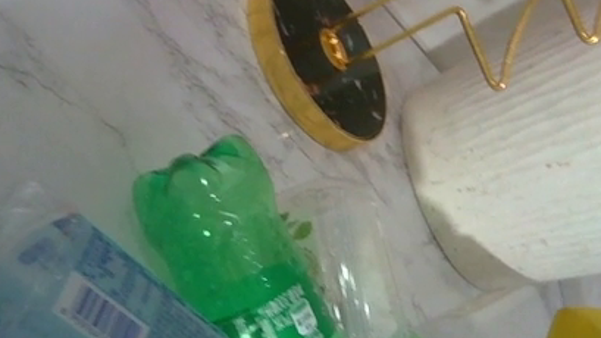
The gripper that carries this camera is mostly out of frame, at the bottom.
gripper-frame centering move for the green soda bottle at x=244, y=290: 0.5 centimeters to the left and 9.5 centimeters down
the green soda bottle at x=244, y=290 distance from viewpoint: 24.0 centimeters
